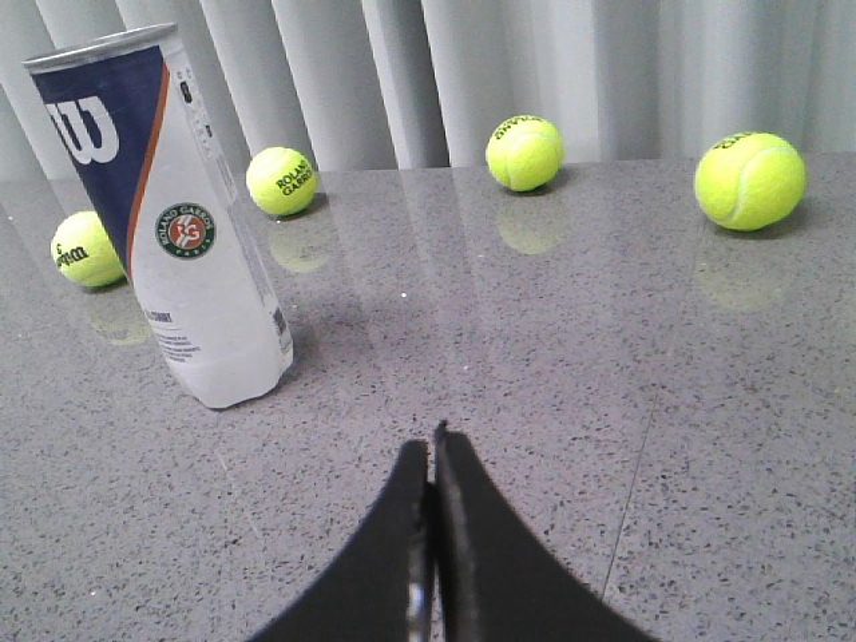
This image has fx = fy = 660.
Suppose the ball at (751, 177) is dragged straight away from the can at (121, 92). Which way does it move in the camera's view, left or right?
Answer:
right
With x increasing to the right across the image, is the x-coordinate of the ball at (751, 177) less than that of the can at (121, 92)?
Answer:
no
